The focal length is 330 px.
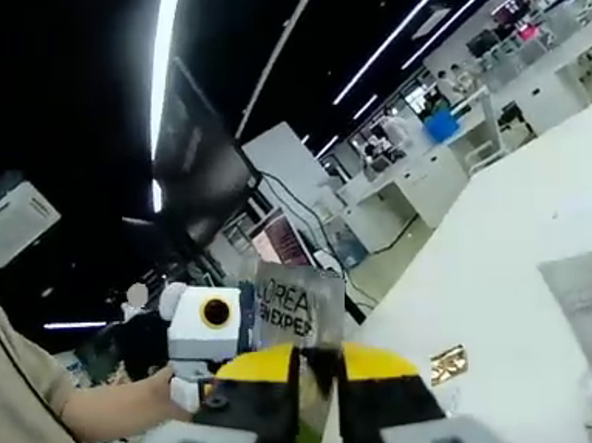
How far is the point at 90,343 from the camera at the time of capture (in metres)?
4.298

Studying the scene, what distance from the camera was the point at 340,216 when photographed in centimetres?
422.6

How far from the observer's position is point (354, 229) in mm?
4104

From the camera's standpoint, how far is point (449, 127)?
2.756 metres

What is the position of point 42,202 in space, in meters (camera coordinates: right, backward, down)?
(-2.098, -2.078, -0.113)

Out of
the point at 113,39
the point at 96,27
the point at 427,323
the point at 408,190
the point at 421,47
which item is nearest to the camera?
the point at 427,323

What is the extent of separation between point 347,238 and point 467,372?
157.85 inches

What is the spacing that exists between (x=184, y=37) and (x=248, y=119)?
83.85 inches

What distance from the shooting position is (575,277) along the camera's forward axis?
0.499 ft

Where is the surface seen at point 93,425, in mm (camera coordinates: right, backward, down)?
(-247, -276, 248)

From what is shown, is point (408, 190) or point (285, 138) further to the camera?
point (285, 138)

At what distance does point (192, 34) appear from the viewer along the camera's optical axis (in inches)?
93.75

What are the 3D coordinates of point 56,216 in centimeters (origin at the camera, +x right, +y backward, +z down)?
(-217.7, -236.4, -0.5)

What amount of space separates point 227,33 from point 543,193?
2933 millimetres

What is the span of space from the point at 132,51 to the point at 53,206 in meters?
1.489

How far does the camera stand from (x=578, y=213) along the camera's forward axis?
425mm

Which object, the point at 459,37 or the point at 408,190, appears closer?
the point at 408,190

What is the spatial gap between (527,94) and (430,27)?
3.674 meters

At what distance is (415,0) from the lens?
3.702 meters

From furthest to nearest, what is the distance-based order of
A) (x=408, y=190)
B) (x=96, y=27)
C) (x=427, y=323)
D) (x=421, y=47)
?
(x=421, y=47) → (x=408, y=190) → (x=96, y=27) → (x=427, y=323)

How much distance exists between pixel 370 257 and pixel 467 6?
4.439 m

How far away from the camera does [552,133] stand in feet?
2.645

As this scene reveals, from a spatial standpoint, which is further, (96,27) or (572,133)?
(96,27)
